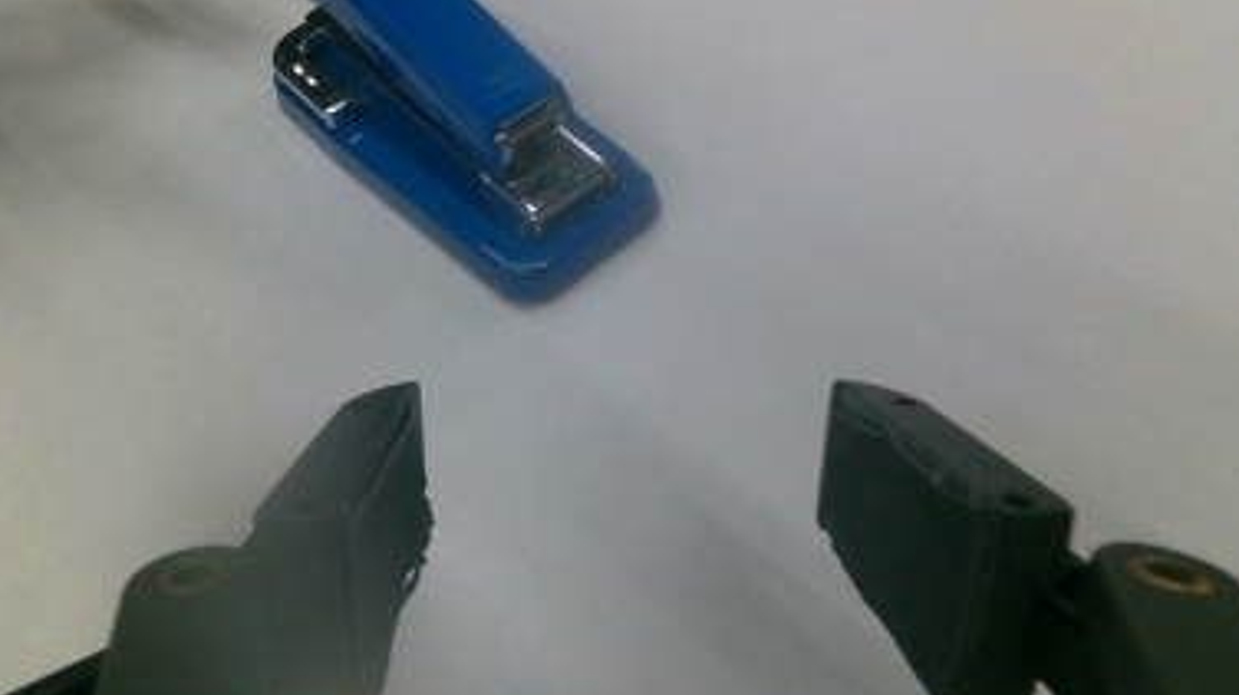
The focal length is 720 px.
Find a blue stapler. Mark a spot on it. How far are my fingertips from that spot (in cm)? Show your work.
Where the fingertips would meet: at (615, 429), depth ≈ 11.2 cm
Blue stapler: at (413, 83), depth ≈ 17.4 cm
Forward = object depth - fingertip depth = 17.4 - 11.2 = 6.2 cm
Right of the fingertips ≈ -4.4 cm
Down from the fingertips ≈ -8.1 cm
Straight-line distance = √(forward² + right² + down²) = √(6.2² + (-4.4)² + (-8.1)²) = 11.1 cm
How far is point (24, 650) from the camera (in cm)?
14.6
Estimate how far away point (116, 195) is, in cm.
21.8
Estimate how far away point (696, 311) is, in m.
0.169
